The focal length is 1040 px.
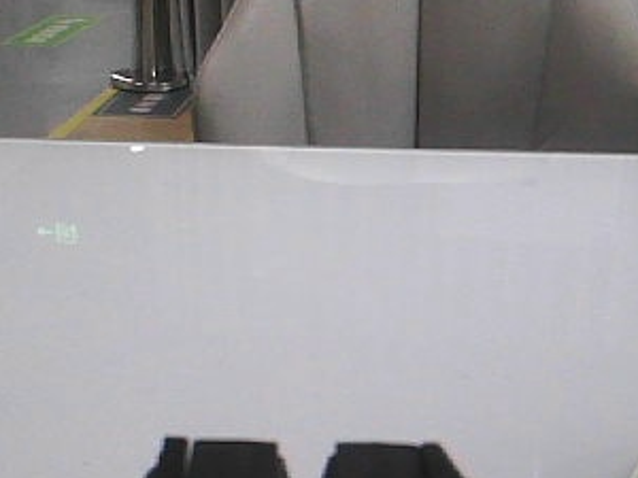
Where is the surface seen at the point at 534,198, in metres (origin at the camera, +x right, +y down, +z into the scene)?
(0.158, -0.029, 0.766)

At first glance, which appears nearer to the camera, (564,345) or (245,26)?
(564,345)

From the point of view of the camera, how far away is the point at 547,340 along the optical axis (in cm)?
55.7

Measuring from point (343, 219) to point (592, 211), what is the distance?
0.577 feet

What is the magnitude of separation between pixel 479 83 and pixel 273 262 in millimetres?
540

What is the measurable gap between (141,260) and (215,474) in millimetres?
564

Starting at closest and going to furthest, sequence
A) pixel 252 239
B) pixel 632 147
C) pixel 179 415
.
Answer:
1. pixel 179 415
2. pixel 252 239
3. pixel 632 147

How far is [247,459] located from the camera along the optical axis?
10.5cm

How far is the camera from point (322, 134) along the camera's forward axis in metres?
1.116

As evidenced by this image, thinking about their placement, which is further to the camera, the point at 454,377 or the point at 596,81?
the point at 596,81

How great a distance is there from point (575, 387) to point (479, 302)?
10.5 centimetres

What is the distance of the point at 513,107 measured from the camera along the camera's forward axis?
1.111 meters

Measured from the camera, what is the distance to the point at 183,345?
55.1 centimetres

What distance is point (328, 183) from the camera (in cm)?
79.5

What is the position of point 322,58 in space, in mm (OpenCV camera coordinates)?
(3, -190, 1106)

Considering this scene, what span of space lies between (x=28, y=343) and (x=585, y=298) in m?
0.314

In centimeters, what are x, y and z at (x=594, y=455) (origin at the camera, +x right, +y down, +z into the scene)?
(11.9, 9.4, 45.3)

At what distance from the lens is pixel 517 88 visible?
110.7 centimetres

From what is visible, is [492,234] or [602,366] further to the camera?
[492,234]

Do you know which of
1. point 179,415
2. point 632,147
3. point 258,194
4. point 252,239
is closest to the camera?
point 179,415

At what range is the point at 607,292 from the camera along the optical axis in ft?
2.014

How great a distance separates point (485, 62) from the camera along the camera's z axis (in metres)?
1.116

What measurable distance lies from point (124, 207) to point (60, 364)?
23.0 centimetres
